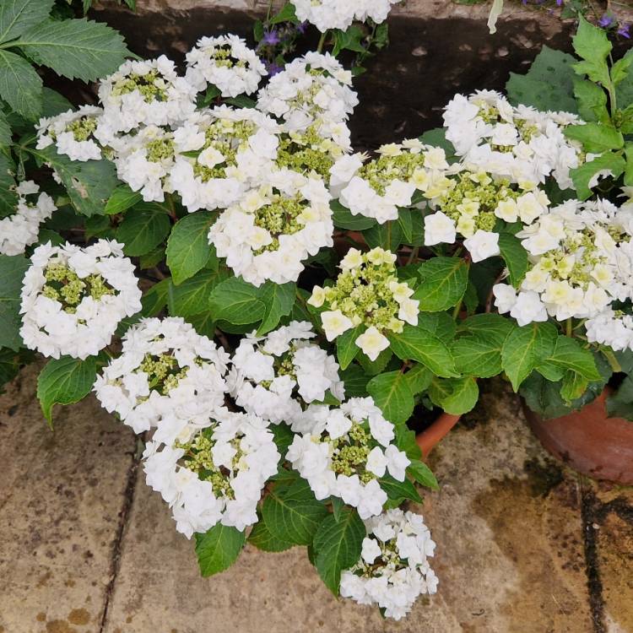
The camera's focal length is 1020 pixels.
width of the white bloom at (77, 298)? About 137 mm.
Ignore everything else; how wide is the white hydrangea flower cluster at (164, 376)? About 140 mm.
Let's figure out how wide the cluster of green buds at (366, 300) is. About 104 mm.
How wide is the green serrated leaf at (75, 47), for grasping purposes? About 67 mm.
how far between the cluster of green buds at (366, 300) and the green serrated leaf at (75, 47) About 454 mm.
